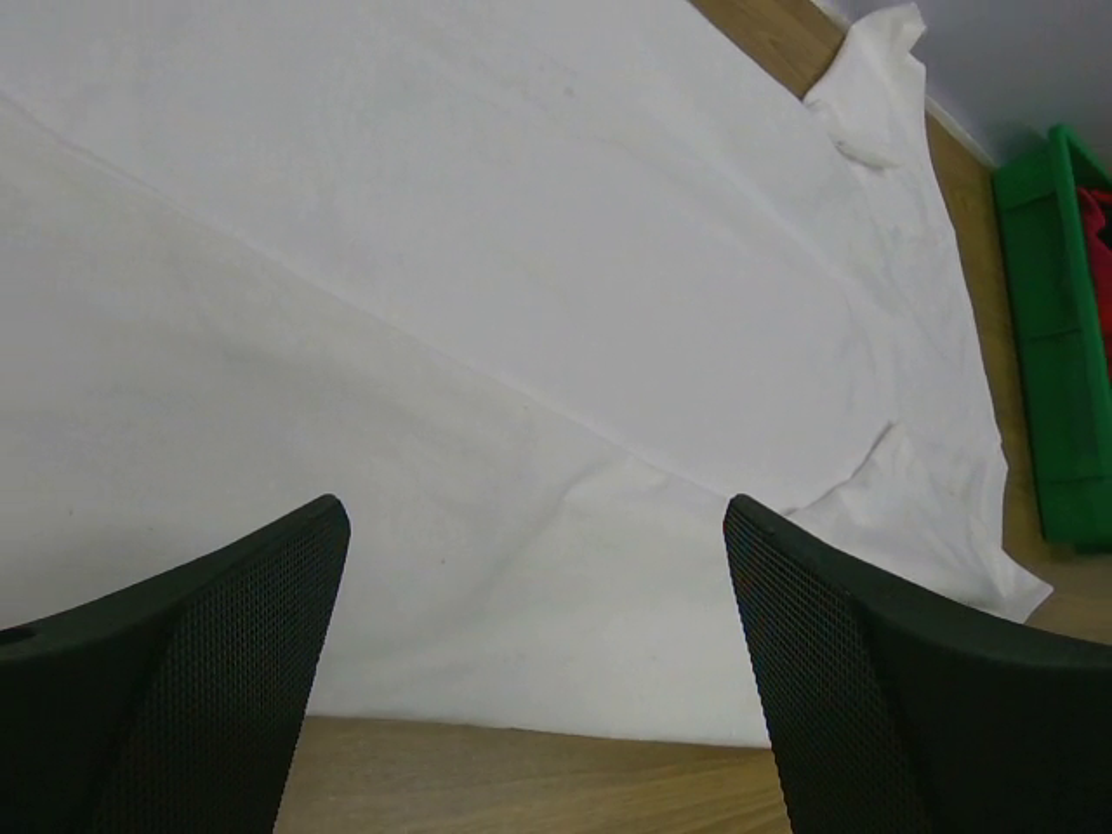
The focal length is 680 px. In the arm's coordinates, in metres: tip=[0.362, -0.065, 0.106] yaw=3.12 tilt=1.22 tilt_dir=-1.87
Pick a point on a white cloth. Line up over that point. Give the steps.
White cloth: at (549, 303)
Going straight down, the gripper lands at: (377, 540)
Offset right in the image ~ 0.065 m
Offset up in the image ~ 0.098 m
Image right, in the arm's axes = (cos(yaw), sin(yaw)) = (cos(3.12), sin(3.12)) = (-1.000, 0.022)
Image up, in the arm's axes = (-sin(yaw), cos(yaw)) = (-0.022, -1.000)
Move = offset right * image right + offset up * image up = 0.065 * (-1.000, 0.022) + 0.098 * (-0.022, -1.000) = (-0.067, -0.097) m
Goal = tip + move = (0.362, -0.065) + (-0.067, -0.097) = (0.295, -0.162) m
Length of the move = sqrt((-0.067)**2 + (-0.097)**2) = 0.118 m
Lined up already (within 0.02 m)? 0.118 >= 0.02, so no
